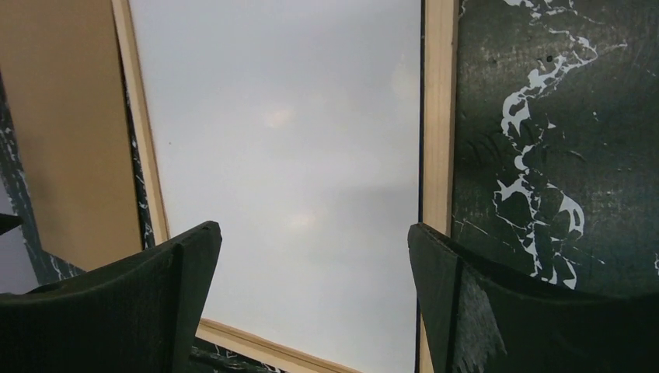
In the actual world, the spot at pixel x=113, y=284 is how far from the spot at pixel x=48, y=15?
53.5 centimeters
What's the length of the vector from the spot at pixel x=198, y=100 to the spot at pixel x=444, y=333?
32.5 centimeters
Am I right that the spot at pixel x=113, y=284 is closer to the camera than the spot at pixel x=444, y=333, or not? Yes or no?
yes
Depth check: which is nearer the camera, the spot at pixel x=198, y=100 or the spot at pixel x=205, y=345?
the spot at pixel x=198, y=100
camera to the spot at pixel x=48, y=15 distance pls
43.3 centimeters
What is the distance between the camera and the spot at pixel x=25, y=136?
54.4 centimeters
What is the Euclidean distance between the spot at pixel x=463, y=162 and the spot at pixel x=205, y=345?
40.5 centimeters
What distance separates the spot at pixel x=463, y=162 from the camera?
23.8 centimeters
